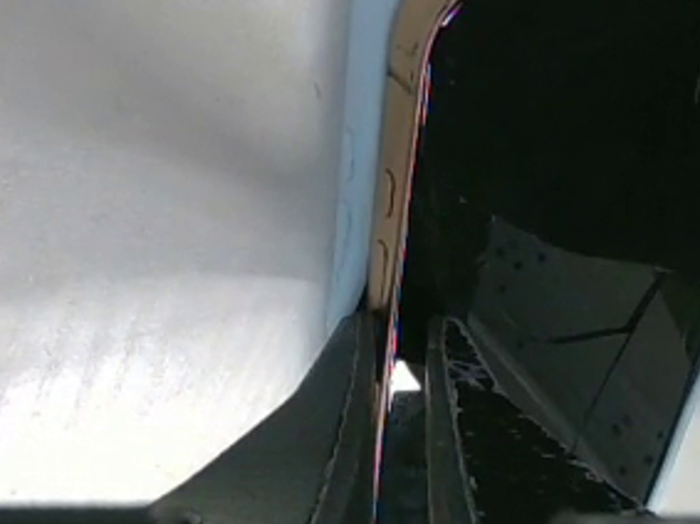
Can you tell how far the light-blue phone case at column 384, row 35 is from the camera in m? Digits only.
0.136

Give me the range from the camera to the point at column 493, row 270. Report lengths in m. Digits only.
0.157

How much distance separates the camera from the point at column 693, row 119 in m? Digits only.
0.156

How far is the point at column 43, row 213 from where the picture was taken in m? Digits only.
0.137

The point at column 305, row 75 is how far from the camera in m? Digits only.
0.138

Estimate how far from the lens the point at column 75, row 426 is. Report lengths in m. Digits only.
0.163

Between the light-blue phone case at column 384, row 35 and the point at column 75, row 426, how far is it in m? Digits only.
0.082

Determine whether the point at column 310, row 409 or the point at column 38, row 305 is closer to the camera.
point at column 310, row 409

